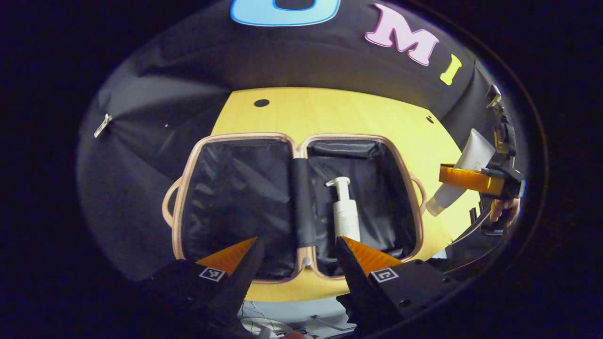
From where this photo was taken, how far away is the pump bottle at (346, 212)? 23.8cm
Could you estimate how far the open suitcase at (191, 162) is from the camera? 24.9cm
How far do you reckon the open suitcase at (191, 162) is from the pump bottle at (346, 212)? 31.5cm
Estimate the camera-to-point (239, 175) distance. 25.7cm
